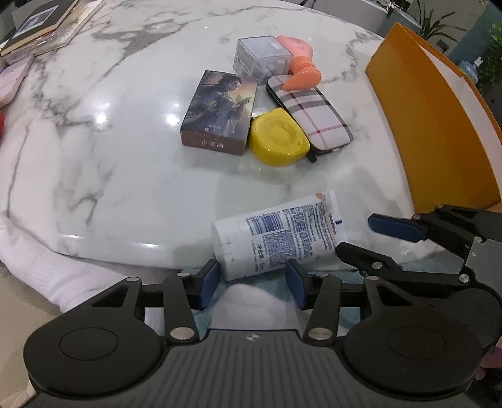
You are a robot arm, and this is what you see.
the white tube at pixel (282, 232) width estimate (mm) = 40
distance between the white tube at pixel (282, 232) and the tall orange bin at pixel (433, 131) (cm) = 20.2
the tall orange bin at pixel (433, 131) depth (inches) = 7.3
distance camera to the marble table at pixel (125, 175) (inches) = 6.8
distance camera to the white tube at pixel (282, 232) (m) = 0.148
